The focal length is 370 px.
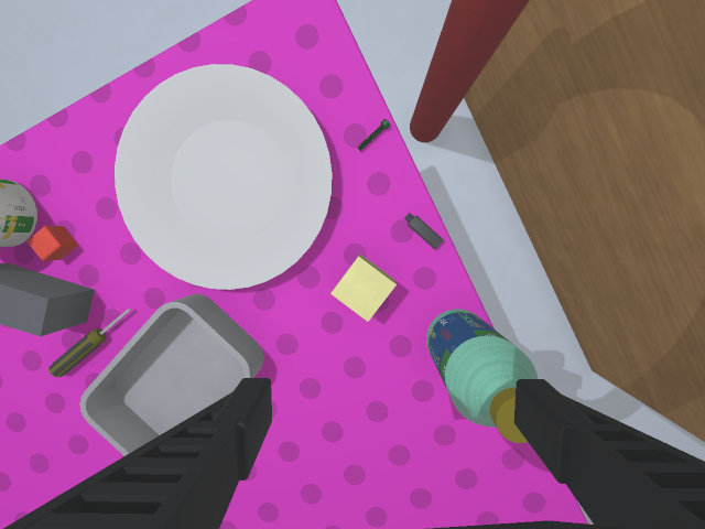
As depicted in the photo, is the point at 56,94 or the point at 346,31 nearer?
the point at 346,31

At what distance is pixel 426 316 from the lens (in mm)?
403

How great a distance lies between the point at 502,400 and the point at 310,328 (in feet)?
0.747

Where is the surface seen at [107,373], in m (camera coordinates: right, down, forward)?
(-0.247, 0.110, 0.378)

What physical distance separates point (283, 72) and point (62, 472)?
0.524m

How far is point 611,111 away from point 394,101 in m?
0.624

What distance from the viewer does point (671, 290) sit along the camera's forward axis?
617 millimetres

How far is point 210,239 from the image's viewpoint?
40.5 centimetres

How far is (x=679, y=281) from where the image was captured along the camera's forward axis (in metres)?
0.590

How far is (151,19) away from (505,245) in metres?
1.219

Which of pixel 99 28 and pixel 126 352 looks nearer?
pixel 126 352

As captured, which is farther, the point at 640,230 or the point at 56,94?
the point at 56,94

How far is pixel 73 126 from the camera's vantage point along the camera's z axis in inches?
16.01

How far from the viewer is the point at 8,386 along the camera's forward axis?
17.20 inches

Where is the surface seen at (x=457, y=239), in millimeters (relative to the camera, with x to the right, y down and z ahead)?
(307, -72, 1094)

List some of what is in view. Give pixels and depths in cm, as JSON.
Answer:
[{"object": "screwdriver", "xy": [80, 349], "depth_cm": 40.9}, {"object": "cube", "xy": [52, 243], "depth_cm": 39.1}, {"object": "bolt", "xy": [375, 133], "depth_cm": 38.3}, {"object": "plug", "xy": [423, 230], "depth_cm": 38.9}, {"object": "bottle", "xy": [479, 369], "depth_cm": 26.6}, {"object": "plate", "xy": [223, 176], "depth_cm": 39.8}]

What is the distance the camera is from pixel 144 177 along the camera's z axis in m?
0.393

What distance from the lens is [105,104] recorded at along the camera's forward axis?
1.321 ft
